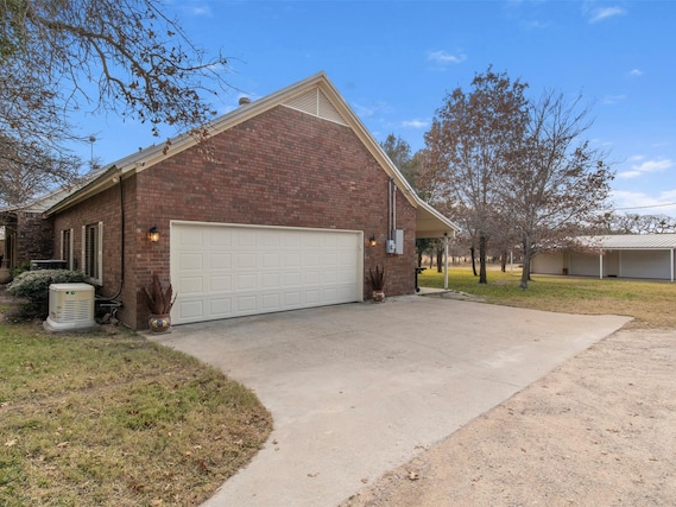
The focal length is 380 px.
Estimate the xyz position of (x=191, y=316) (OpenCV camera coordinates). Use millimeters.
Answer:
(-3198, 1378, 8321)

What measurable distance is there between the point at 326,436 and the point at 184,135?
663cm

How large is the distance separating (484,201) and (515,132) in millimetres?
3661

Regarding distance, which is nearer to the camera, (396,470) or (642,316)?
(396,470)

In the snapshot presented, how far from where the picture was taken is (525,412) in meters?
3.98

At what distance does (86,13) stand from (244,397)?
4.39m

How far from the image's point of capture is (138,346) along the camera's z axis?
6.39 meters

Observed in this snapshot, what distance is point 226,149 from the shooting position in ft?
28.2

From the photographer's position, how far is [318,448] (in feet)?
10.6

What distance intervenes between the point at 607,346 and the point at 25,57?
9.53m

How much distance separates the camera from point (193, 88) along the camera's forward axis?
436 cm

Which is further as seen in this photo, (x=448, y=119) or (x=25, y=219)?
(x=448, y=119)

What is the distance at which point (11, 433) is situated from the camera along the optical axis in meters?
3.24

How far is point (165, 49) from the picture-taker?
163 inches

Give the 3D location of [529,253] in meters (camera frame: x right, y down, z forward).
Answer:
(9.12, 0.00, 18.22)

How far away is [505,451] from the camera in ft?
10.4

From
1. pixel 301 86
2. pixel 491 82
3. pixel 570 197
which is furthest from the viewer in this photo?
pixel 491 82

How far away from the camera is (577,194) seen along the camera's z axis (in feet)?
55.9

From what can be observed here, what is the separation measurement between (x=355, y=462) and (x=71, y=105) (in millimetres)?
5169

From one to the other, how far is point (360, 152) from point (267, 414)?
9198mm

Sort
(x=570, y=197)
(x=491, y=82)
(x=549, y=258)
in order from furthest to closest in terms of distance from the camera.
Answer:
(x=549, y=258), (x=491, y=82), (x=570, y=197)

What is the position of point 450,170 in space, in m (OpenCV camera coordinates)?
(6.36, -4.69, 21.52)
